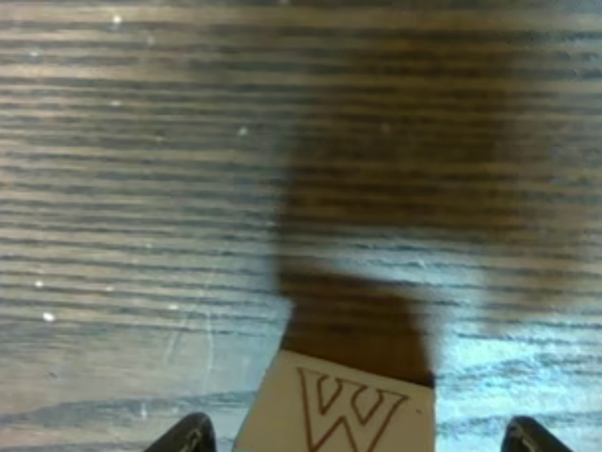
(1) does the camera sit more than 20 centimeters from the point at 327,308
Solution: No
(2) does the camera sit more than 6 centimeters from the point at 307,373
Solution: Yes
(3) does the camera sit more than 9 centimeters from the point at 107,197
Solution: Yes
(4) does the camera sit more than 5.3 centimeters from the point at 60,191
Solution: Yes
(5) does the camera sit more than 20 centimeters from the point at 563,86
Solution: No
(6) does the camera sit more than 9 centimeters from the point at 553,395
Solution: Yes
